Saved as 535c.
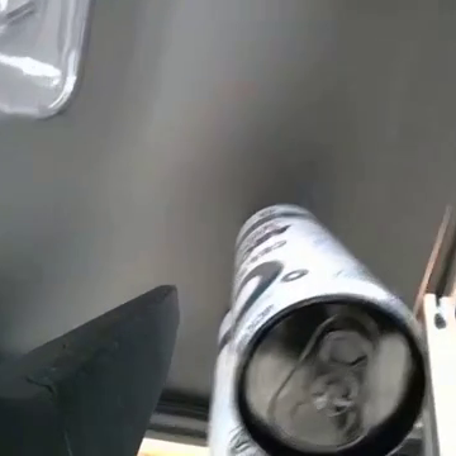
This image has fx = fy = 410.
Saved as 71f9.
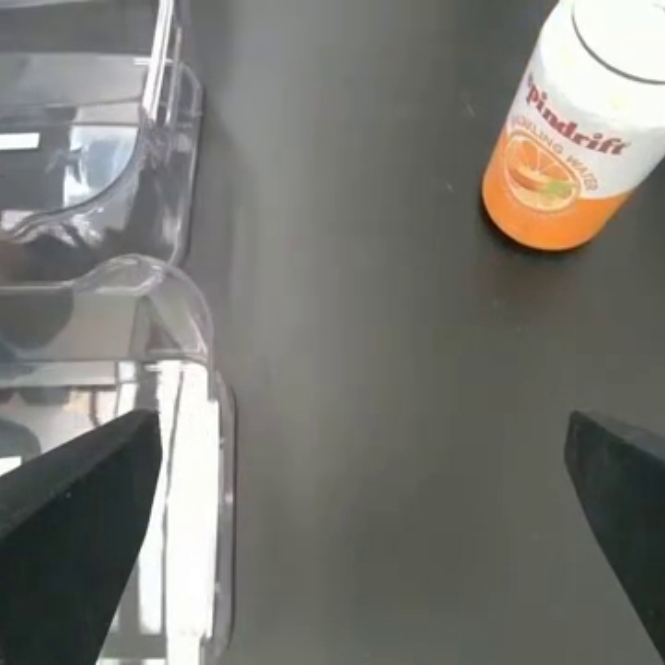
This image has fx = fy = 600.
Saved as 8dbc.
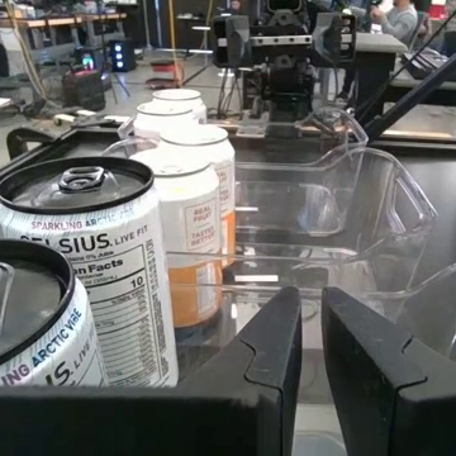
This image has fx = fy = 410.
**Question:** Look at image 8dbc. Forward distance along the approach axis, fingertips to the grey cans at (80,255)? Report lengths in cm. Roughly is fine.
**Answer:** Around 3 centimetres.

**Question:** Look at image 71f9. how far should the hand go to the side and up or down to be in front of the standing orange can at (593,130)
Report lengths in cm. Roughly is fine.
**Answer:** Right by 9 centimetres, up by 5 centimetres.

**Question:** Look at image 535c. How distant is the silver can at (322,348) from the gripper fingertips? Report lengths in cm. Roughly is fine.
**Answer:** Around 1 centimetre.

